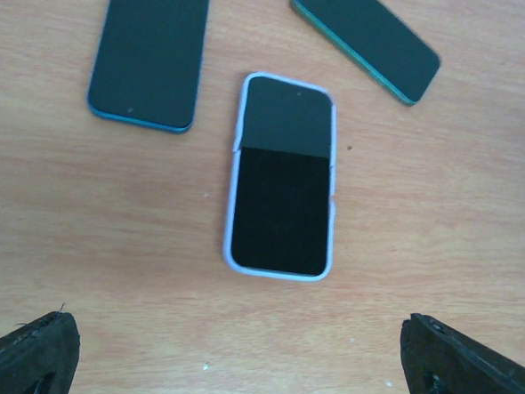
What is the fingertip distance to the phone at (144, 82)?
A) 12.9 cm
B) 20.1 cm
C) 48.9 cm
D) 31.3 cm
B)
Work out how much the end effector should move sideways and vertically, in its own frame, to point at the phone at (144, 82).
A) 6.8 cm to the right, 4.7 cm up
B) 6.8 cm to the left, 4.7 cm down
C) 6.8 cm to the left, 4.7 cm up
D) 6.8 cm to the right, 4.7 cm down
C)
